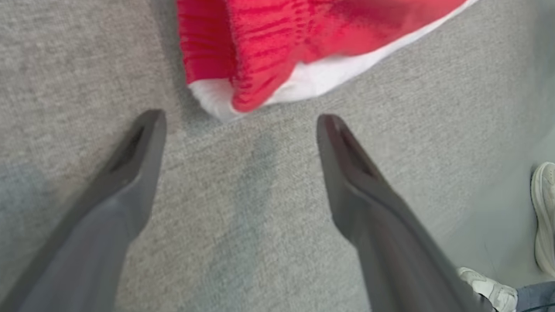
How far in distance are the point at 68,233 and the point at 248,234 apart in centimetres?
6.2

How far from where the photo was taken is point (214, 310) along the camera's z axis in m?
0.116

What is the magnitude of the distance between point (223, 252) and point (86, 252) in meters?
0.053

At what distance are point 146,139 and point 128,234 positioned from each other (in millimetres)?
22

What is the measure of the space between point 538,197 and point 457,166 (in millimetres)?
953

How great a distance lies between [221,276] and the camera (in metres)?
0.115

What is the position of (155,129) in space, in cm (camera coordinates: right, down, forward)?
(-2.9, -0.6, 8.8)

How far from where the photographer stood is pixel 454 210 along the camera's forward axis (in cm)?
21.6

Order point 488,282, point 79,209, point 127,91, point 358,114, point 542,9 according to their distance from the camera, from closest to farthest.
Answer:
1. point 79,209
2. point 127,91
3. point 358,114
4. point 542,9
5. point 488,282

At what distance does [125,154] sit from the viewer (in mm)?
84

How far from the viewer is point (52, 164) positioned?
0.267 feet

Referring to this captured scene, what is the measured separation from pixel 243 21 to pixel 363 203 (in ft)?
0.148

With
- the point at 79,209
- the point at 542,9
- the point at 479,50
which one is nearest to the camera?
the point at 79,209

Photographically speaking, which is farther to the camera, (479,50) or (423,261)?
(479,50)

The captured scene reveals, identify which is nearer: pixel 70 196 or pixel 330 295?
pixel 70 196

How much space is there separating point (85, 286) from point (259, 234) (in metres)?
0.065

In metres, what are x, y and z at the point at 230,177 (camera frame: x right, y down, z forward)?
(-0.014, 0.006, 0.113)

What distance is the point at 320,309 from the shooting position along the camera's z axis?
0.494 ft

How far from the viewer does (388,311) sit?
71mm

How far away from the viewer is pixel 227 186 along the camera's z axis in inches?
4.46

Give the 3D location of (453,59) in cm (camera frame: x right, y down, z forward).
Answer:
(8.6, -4.8, 19.2)

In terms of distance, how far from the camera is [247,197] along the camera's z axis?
0.118 m
